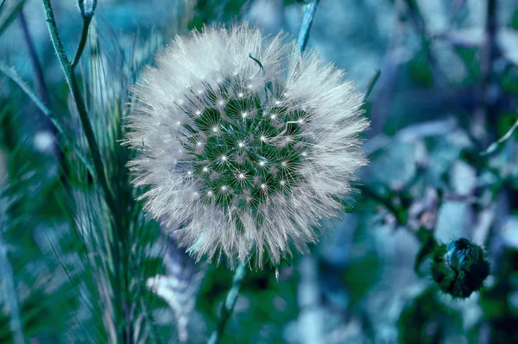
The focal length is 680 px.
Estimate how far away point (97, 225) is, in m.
0.136
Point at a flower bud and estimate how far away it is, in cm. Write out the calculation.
Position in the image: (459, 267)
Edges: (451, 241), (469, 296)
Span in pixels = √((469 − 451)² + (296 − 241)²) = 58 px
Actual span ≈ 1.2 cm
Depth = focal length × actual span / span in pixels = 680 × 1.2 / 58 = 14.1 cm
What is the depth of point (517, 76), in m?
0.206
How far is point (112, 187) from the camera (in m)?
0.137
